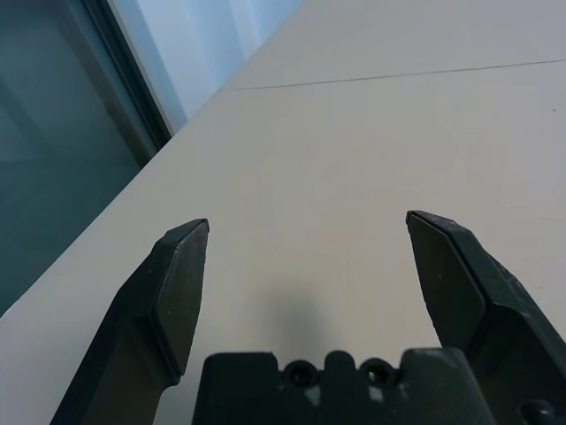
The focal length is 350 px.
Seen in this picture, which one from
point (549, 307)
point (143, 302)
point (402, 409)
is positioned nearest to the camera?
point (402, 409)

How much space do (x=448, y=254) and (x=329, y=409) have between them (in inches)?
2.31

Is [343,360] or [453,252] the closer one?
[343,360]

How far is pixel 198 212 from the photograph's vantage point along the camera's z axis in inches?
12.42

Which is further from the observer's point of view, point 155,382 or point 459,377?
point 155,382

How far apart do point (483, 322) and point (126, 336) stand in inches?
3.18

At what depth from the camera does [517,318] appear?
75mm

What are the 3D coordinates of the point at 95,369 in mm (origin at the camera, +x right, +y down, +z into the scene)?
(-37, 31, 67)

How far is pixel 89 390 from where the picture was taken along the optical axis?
6.4 cm

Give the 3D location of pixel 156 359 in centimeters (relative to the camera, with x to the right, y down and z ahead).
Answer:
(-3.1, 3.6, 8.4)

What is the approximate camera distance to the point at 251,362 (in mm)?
64

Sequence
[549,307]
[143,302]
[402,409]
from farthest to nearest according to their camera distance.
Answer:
1. [549,307]
2. [143,302]
3. [402,409]

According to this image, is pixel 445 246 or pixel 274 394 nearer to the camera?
pixel 274 394

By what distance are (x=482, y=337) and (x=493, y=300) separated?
1.1 centimetres

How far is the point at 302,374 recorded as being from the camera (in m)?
0.064

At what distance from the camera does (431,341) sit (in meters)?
0.182

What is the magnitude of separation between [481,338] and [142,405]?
0.080 m

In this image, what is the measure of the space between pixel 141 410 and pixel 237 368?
31mm

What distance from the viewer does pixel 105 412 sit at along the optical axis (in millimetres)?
65

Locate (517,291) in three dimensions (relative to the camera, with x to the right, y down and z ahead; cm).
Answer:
(5.4, 1.8, 8.0)

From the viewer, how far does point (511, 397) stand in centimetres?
7.3

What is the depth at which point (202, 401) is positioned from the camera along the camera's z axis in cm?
5.8

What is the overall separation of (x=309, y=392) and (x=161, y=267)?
0.051m
